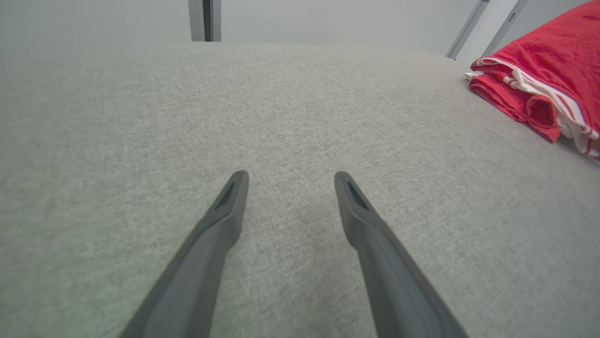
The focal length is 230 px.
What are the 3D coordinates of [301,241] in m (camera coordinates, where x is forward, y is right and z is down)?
(0.105, 0.001, 0.036)

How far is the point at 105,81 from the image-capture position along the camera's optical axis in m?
0.161

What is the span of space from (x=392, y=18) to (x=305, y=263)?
34.88 inches

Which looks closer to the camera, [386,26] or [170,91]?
[170,91]

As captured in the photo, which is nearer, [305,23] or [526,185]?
[526,185]

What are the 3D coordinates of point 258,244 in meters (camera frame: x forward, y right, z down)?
(0.100, -0.018, 0.036)

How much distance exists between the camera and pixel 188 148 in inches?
5.07

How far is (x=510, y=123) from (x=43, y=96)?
1.364ft

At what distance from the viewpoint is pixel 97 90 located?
152 millimetres

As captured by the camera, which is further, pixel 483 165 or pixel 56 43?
pixel 56 43

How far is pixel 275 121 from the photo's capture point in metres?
0.160

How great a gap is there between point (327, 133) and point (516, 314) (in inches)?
5.48

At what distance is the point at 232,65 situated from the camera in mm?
208

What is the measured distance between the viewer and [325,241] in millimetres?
107

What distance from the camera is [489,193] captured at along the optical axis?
0.508ft

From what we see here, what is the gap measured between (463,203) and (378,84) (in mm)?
142

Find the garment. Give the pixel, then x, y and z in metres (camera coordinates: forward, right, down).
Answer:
(543, 80), at (0.264, 0.297, -0.099)

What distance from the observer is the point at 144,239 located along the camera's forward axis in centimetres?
9.2
